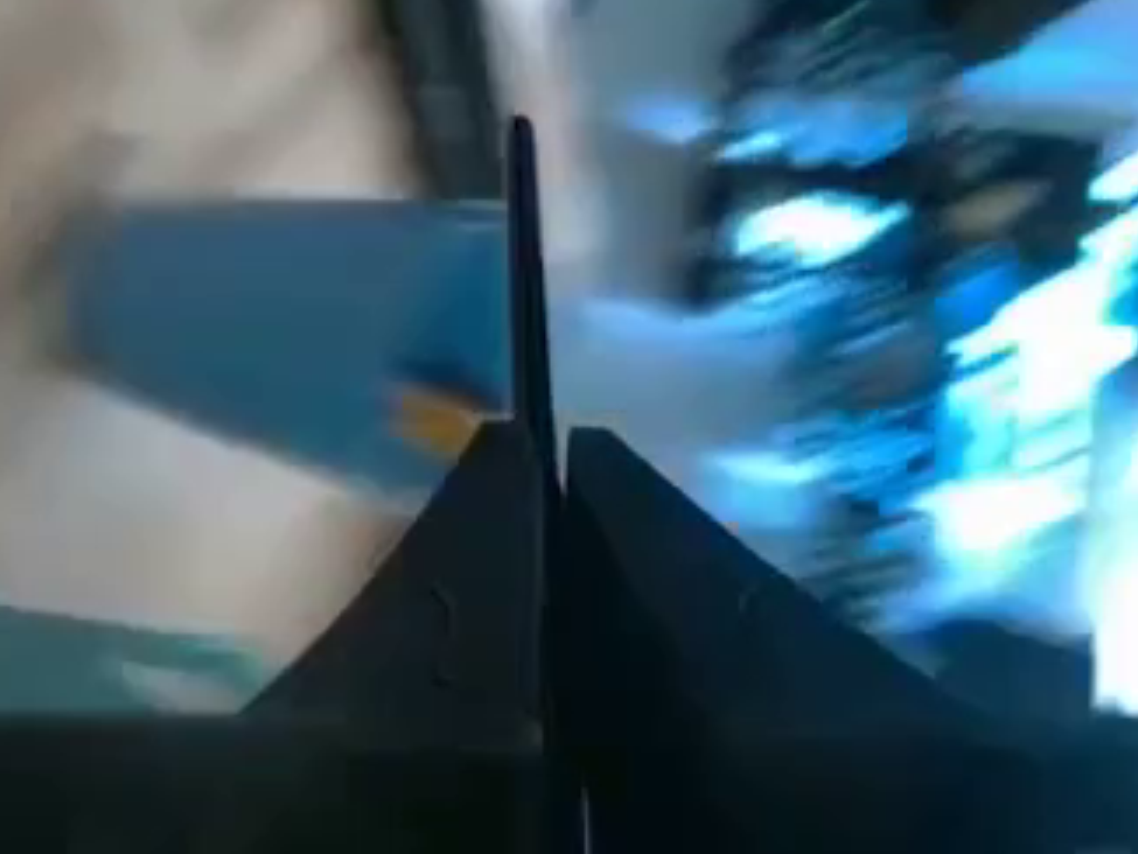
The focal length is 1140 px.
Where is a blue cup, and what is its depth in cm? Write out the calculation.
Location: (271, 313)
Opposite edges: (285, 201), (285, 453)
Span in the image = 453 - 201 = 252 px
Real span: about 7.0 cm
Distance from the camera = focal length * real span / span in the image = 1140 * 7.0 / 252 = 31.7 cm
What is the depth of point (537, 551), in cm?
8.0
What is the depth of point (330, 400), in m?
0.29
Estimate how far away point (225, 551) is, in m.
0.41
